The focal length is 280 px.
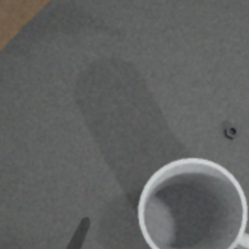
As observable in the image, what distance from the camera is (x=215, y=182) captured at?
19.9cm

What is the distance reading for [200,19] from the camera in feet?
1.119

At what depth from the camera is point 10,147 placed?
0.304m

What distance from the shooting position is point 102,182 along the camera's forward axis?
0.281 meters

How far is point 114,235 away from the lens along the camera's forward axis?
10.32 inches

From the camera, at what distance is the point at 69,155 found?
0.294 m

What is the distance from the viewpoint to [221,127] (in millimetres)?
289
